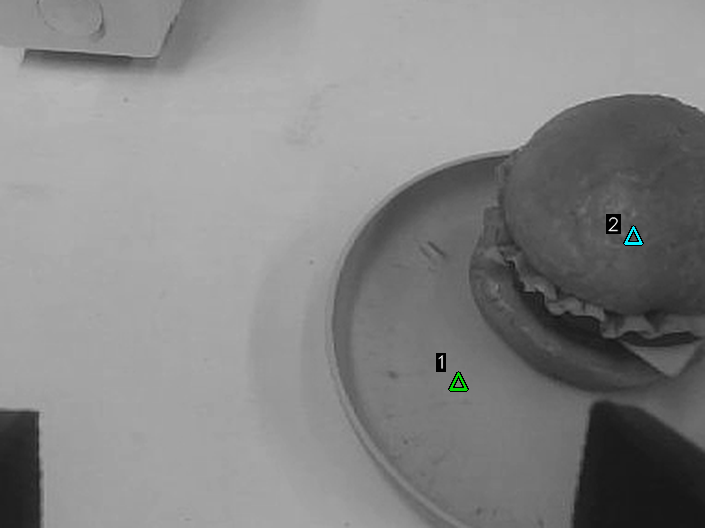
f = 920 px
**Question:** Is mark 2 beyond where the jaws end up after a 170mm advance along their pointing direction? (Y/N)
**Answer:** Y

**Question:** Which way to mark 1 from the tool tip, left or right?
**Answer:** Right

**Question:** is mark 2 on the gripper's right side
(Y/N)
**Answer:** Y

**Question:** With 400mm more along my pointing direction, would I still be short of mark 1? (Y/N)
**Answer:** N

